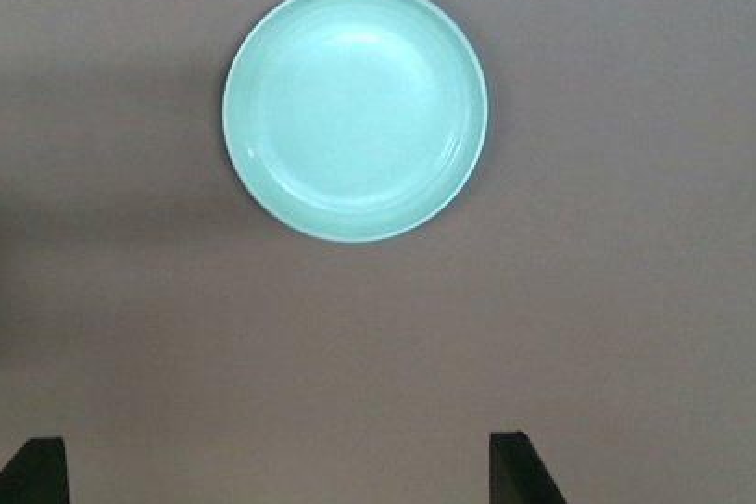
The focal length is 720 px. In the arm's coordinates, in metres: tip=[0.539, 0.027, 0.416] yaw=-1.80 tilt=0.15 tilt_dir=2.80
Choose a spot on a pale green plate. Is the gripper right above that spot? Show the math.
Pale green plate: at (356, 112)
Going straight down, the gripper lands at: (328, 103)
Offset right in the image ≈ 0.022 m
Offset up in the image ≈ -0.007 m
Image right, in the arm's axes = (cos(yaw), sin(yaw)) = (cos(-1.80), sin(-1.80)) = (-0.227, -0.974)
Image up, in the arm's axes = (-sin(yaw), cos(yaw)) = (0.974, -0.227)
Move = offset right * image right + offset up * image up = 0.022 * (-0.227, -0.974) + (-0.007) * (0.974, -0.227) = (-0.012, -0.020) m
Target = tip + move = (0.539, 0.027) + (-0.012, -0.020) = (0.527, 0.007) m
Distance to move = sqrt((-0.012)^2 + (-0.020)^2) = 0.023 m
Lined up (within 0.02 m)? 0.023 >= 0.02, so no
